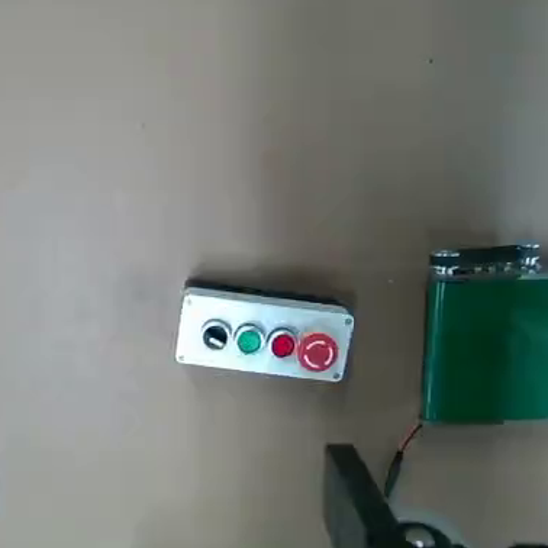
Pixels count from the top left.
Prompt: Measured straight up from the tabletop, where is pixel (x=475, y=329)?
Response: 6.3 centimetres

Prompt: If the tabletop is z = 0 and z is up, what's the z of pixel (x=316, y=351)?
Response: 8.7 centimetres

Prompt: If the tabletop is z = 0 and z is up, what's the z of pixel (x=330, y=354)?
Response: 8.7 centimetres

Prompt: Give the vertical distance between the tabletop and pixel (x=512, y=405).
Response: 6.5 centimetres

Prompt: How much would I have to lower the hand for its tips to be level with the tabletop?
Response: 45.8 centimetres

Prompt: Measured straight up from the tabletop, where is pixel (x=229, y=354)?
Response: 7.3 centimetres

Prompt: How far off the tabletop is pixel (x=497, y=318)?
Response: 6.3 centimetres

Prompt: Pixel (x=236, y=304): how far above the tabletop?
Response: 6.4 centimetres

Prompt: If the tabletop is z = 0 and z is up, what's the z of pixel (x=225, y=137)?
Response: 0.0 centimetres

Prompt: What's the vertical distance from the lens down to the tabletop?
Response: 60.0 centimetres

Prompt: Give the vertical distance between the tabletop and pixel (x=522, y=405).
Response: 6.5 centimetres

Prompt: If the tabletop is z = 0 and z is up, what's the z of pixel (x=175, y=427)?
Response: 0.0 centimetres

